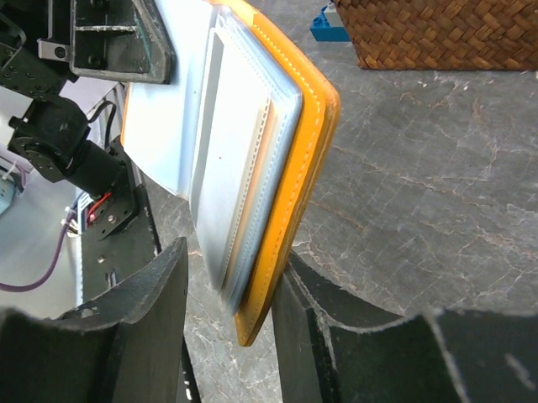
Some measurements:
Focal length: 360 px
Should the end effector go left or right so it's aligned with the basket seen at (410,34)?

Right

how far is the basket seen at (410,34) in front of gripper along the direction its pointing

19.6 cm

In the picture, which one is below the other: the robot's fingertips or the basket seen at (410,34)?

The robot's fingertips

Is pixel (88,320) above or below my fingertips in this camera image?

Below

